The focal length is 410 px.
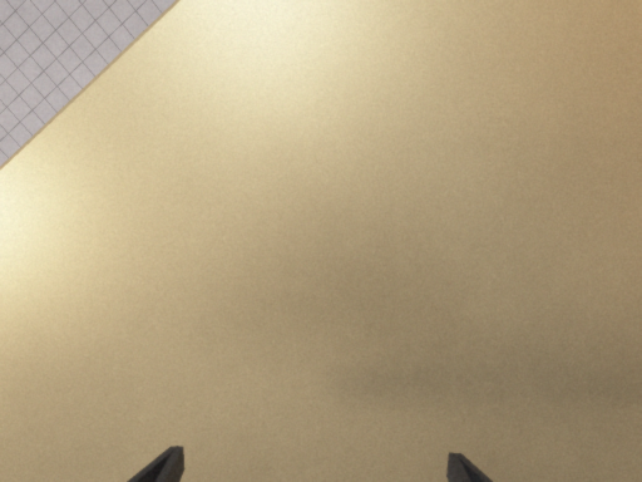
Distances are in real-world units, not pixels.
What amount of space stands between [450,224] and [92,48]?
0.925 meters

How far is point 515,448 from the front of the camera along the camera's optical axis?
164 millimetres

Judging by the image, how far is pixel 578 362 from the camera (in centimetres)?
15.5

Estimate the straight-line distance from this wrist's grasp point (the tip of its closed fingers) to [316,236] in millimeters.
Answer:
73

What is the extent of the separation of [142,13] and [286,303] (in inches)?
34.33

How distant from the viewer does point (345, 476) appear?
16.9 centimetres

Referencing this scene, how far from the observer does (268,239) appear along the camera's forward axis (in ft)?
0.485

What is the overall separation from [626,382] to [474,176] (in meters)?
0.101

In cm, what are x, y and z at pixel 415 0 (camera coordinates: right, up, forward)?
(3.0, 7.6, 13.0)

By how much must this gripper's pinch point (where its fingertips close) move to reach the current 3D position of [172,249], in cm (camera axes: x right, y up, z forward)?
(-5.3, 6.5, 2.2)

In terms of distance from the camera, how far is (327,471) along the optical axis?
0.169 m

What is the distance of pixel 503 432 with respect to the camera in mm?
163

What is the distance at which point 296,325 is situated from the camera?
0.508 ft

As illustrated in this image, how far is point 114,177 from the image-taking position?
14.4 cm

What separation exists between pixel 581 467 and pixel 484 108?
14.7 centimetres

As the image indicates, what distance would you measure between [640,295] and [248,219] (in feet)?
0.475

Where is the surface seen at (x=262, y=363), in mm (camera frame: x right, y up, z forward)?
(-23, -47, 159)

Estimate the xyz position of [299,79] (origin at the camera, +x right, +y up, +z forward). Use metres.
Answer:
(-0.007, 0.053, 0.136)

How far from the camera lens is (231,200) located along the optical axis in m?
0.145

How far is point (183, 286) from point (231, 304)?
0.019 meters

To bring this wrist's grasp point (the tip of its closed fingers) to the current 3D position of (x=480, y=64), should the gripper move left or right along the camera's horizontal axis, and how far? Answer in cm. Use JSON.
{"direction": "right", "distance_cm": 5.4}
